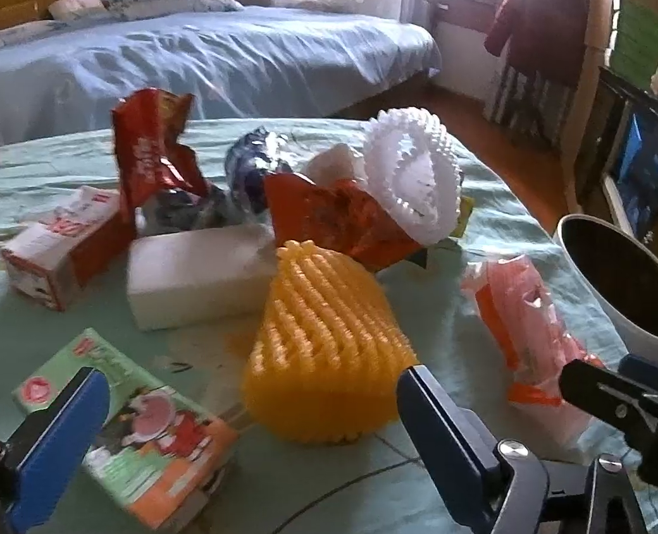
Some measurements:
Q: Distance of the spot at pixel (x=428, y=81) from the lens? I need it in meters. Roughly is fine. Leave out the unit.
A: 1.73
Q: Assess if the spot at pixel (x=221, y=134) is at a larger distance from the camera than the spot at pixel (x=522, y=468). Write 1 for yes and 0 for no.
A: 1
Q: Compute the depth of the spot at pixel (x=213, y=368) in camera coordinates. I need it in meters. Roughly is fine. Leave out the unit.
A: 0.18
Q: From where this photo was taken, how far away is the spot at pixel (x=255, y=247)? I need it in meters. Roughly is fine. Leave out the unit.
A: 0.20
